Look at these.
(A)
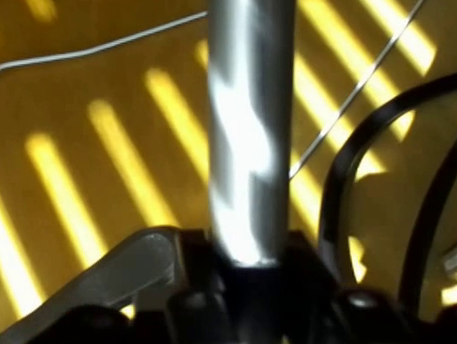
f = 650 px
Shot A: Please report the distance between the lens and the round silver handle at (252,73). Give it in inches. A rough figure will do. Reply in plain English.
In camera coordinates, the round silver handle at (252,73) has a depth of 5 inches.

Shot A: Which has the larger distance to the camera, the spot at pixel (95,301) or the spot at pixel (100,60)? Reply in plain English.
Between the spot at pixel (100,60) and the spot at pixel (95,301), the one that lies farther from the camera is the spot at pixel (100,60).

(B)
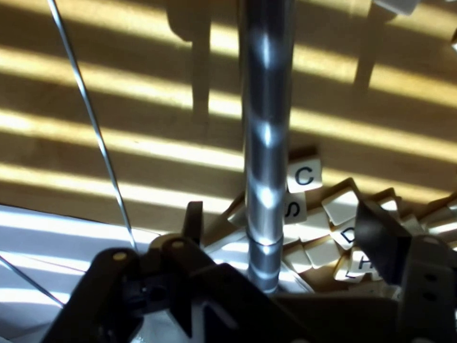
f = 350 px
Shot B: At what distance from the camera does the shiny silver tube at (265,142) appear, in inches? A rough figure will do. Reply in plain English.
The distance between the lens and the shiny silver tube at (265,142) is 5 inches.

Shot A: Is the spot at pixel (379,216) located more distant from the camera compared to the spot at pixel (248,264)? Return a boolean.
true

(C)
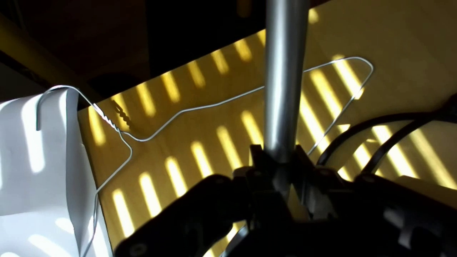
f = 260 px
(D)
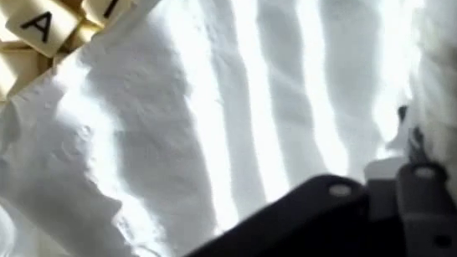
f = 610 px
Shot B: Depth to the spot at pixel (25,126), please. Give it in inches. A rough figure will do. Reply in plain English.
Seen from the camera, the spot at pixel (25,126) lies at a depth of 6 inches.

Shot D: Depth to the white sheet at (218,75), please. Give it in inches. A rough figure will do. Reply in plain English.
Relative to the camera, the white sheet at (218,75) sits at a depth of 8 inches.

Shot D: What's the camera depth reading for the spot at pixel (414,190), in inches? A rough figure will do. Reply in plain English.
The spot at pixel (414,190) has a depth from the camera of 5 inches.

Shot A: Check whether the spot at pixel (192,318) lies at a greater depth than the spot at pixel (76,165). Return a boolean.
false

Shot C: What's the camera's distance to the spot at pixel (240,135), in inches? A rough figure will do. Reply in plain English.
In camera coordinates, the spot at pixel (240,135) has a depth of 10 inches.

